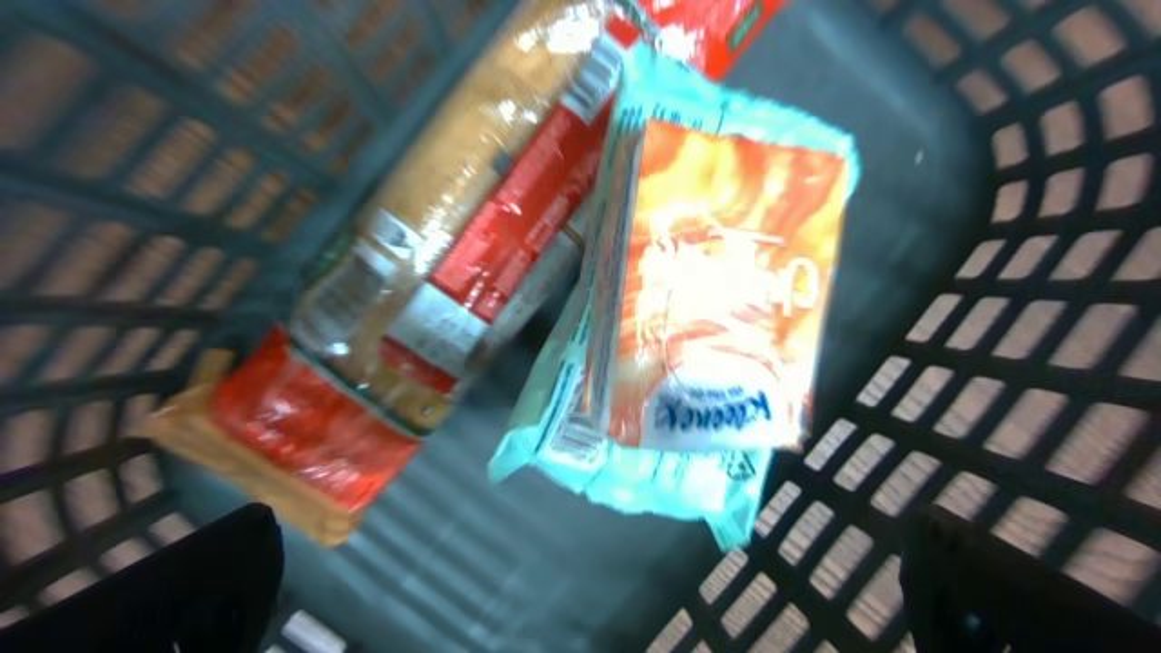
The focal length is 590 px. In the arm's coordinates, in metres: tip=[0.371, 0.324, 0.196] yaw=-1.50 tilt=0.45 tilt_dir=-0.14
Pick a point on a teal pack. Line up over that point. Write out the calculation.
Teal pack: pixel (682, 487)
Going straight down, the gripper lands at: (553, 443)
Offset right in the picture ≈ 0.038 m
Offset up in the picture ≈ -0.014 m
Picture right, in the arm's axes = (cos(yaw), sin(yaw)) = (cos(-1.50), sin(-1.50)) = (0.071, -0.997)
Picture up, in the arm's axes = (-sin(yaw), cos(yaw)) = (0.997, 0.071)
Move = offset right · picture right + offset up · picture up = 0.038 · (0.071, -0.997) + (-0.014) · (0.997, 0.071) = (-0.011, -0.039) m
Target = tip + move = (0.371, 0.324) + (-0.011, -0.039) = (0.360, 0.285) m
Distance to move = √((-0.011)² + (-0.039)²) = 0.041 m
Lined up before the move (within 0.02 m)? 0.041 ≥ 0.02, so no
